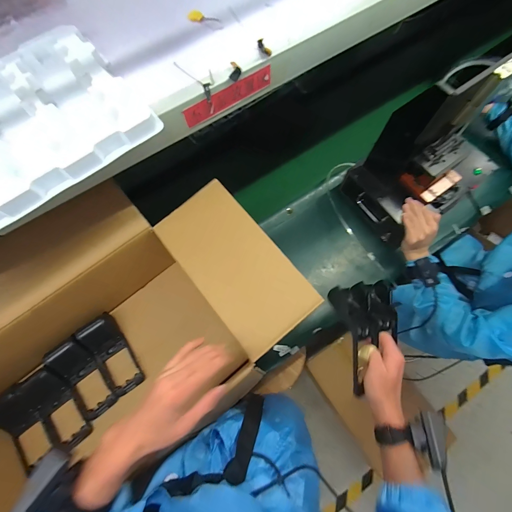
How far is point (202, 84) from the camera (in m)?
0.36
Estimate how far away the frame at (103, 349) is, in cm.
61.6
